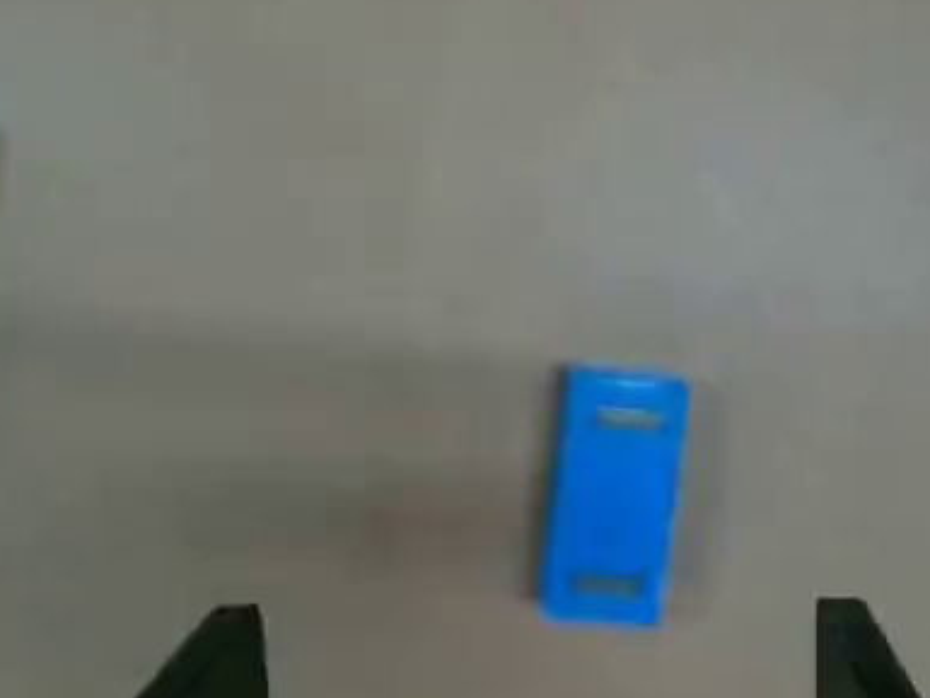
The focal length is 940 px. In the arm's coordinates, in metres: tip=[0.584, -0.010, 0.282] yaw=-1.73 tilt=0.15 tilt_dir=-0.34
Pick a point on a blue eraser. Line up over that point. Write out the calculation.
Blue eraser: at (622, 419)
Spot straight below the gripper: (566, 426)
Gap right in the picture: about 0.023 m
Gap up in the picture: about 0.004 m
Picture right, in the arm's axes = (cos(yaw), sin(yaw)) = (cos(-1.73), sin(-1.73)) = (-0.159, -0.987)
Picture up, in the arm's axes = (-sin(yaw), cos(yaw)) = (0.987, -0.159)
Move = gap right * picture right + gap up * picture up = 0.023 * (-0.159, -0.987) + 0.004 * (0.987, -0.159) = (0.000, -0.023) m
Goal = tip + move = (0.584, -0.010) + (0.000, -0.023) = (0.584, -0.033) m
Length of the move = sqrt(0.000^2 + (-0.023)^2) = 0.023 m
Lined up before the move (within 0.02 m)? 0.023 >= 0.02, so no
